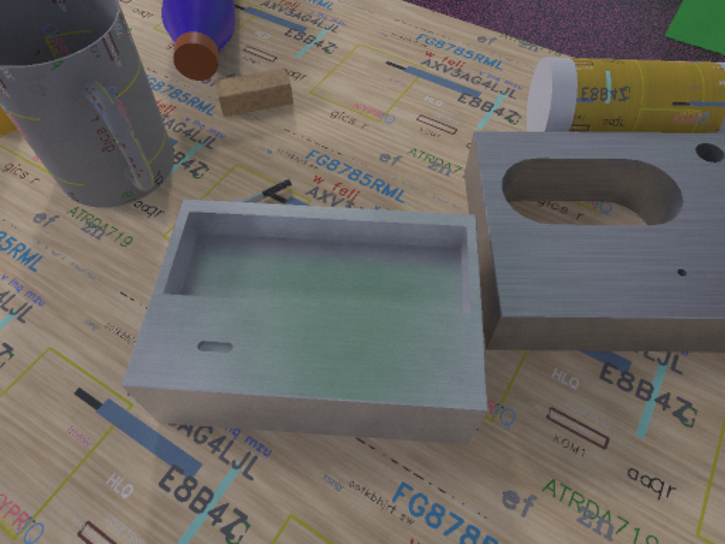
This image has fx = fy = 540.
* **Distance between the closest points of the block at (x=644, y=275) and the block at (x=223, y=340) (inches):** 0.3in
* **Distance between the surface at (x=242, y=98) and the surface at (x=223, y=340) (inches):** 8.2in
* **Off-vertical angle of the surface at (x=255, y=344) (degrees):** 90°
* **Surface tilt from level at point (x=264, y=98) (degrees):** 90°
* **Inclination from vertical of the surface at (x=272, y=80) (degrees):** 88°
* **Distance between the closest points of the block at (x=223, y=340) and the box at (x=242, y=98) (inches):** 4.7in
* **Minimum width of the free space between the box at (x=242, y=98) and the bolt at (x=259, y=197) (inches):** 3.0in
